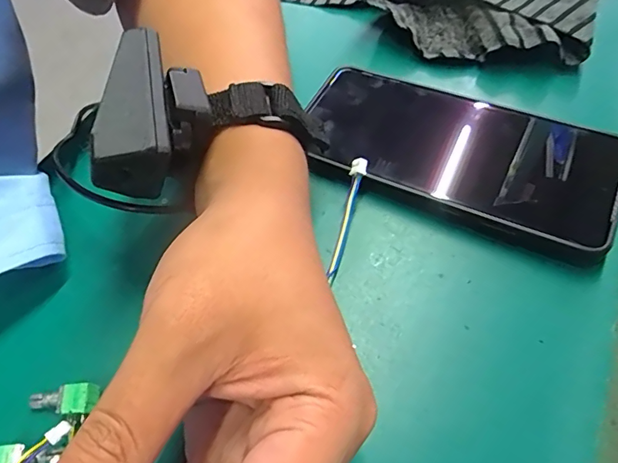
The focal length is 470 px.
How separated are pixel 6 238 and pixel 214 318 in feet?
0.428

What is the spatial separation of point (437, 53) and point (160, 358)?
26.4cm

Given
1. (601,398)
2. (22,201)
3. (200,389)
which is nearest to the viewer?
(200,389)

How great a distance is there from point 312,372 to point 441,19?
0.287 m

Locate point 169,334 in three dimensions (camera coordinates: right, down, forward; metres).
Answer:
(-0.038, 0.028, 0.126)

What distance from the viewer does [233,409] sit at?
6.38 inches

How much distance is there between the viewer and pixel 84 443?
0.116 meters

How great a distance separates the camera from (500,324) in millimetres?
209

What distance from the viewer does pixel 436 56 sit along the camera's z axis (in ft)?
0.998

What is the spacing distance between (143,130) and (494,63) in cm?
22.9

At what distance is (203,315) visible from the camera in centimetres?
13.0

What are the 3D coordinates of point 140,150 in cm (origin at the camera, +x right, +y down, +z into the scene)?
(-6.2, -3.0, 16.9)

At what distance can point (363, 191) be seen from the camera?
25.0 centimetres

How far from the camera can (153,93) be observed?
0.594 feet

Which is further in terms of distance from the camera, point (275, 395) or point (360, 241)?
point (360, 241)

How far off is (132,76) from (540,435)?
21.4 cm

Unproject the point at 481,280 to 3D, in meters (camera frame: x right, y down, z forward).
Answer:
(0.079, 0.023, 0.220)

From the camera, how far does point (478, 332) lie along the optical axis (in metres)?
0.208

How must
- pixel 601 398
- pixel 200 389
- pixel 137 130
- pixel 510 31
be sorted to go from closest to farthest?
pixel 200 389
pixel 137 130
pixel 601 398
pixel 510 31

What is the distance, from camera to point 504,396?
19.5 centimetres

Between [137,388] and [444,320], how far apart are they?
0.455 ft

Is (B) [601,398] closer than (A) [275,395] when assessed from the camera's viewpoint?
No

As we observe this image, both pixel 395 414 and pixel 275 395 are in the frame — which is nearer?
pixel 275 395
